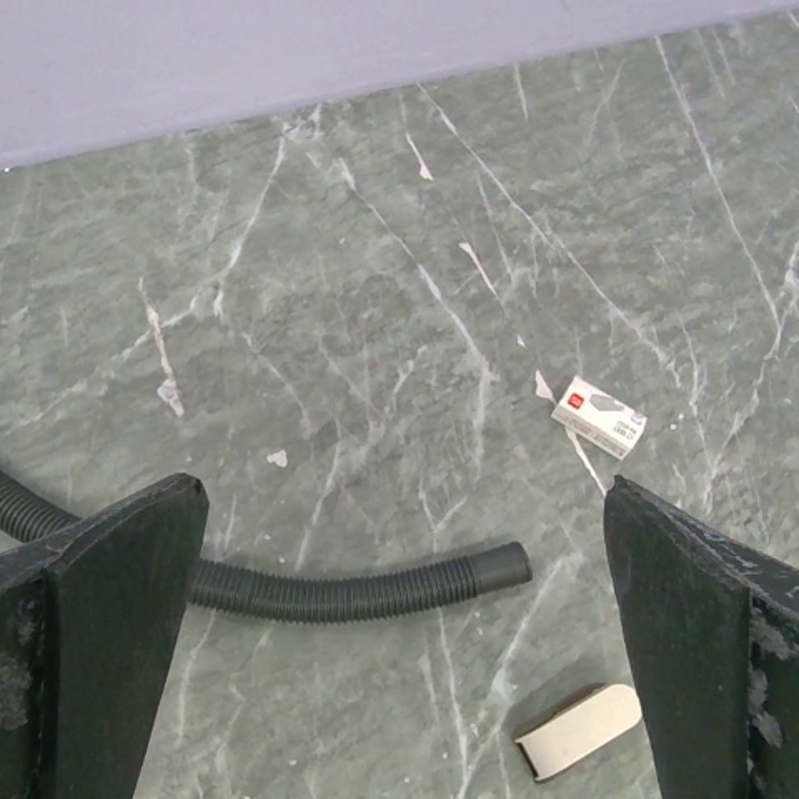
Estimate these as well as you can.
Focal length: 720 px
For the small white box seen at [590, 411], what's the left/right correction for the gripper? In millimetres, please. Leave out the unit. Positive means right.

+106

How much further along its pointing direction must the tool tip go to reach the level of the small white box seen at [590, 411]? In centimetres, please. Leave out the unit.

20.4

